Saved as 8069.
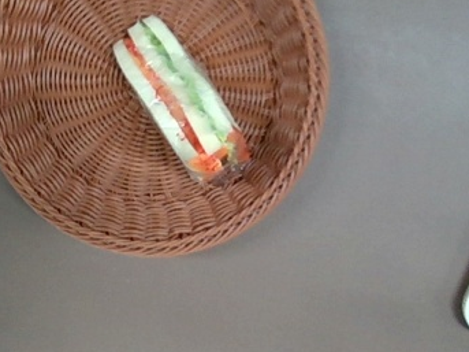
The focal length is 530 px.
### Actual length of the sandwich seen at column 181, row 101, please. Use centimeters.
roughly 16.1 centimetres

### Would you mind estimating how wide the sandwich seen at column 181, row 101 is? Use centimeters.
roughly 5.0 centimetres

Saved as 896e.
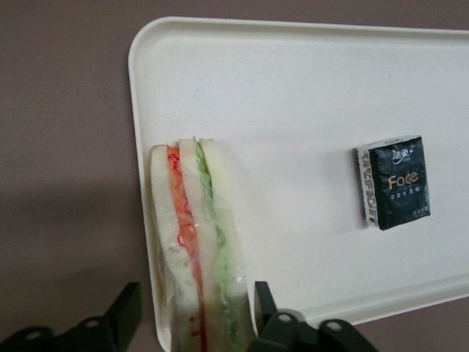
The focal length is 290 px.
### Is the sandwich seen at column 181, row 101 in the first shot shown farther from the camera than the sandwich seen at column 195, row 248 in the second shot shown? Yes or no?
yes

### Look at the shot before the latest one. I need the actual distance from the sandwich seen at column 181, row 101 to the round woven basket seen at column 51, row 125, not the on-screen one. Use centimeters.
roughly 15.5 centimetres

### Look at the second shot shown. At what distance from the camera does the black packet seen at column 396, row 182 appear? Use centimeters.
roughly 24.5 centimetres

